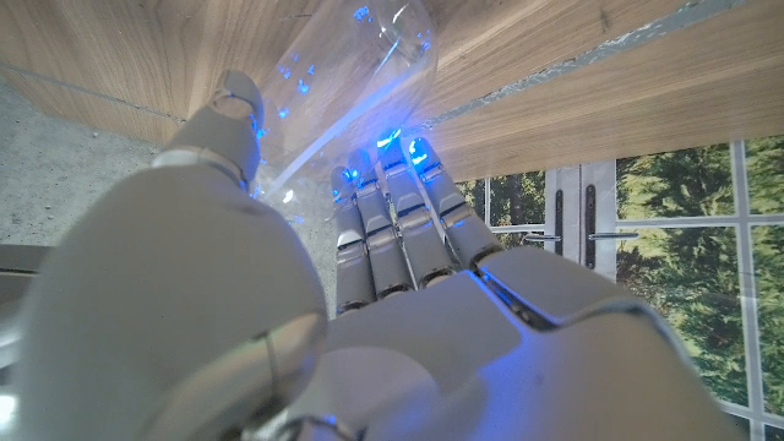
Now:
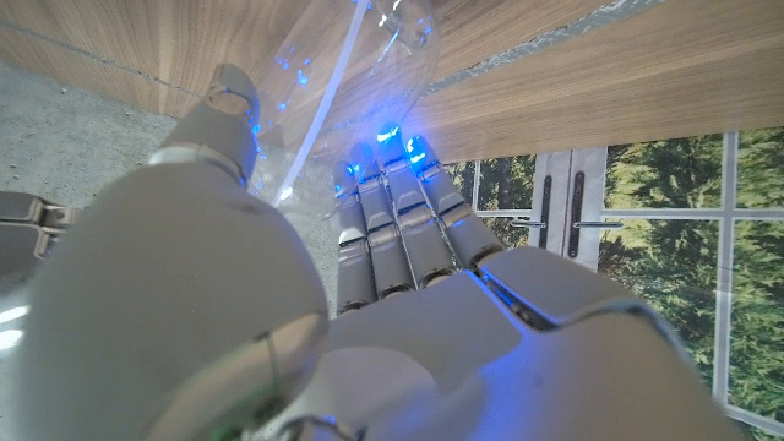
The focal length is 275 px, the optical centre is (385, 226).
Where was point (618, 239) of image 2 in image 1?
[634, 249]
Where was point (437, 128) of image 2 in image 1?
[450, 150]
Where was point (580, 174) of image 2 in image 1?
[590, 187]
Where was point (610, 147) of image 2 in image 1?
[618, 160]
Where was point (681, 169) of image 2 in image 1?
[691, 178]
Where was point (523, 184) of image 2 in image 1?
[535, 199]
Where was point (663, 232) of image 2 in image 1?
[679, 240]
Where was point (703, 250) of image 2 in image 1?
[722, 256]
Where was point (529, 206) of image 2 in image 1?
[542, 220]
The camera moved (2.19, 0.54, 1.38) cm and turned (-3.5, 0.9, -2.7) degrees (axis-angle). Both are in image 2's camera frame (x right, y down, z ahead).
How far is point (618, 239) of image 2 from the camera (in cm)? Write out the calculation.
Same point in image 1: (634, 249)
Lens distortion: small
With the camera's turn undone = (634, 249) rotated by (3.5, -0.9, 2.7) degrees = (624, 243)
Parallax in x = 624 - 618 = 6 px, too small to triangulate
Estimated depth ≈ 38.0 cm
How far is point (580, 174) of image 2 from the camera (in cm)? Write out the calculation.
Same point in image 1: (590, 187)
Lens distortion: small
With the camera's turn undone = (590, 187) rotated by (3.5, -0.9, 2.7) degrees = (587, 180)
Parallax in x = 587 - 580 = 7 px, too small to triangulate
Estimated depth ≈ 42.3 cm
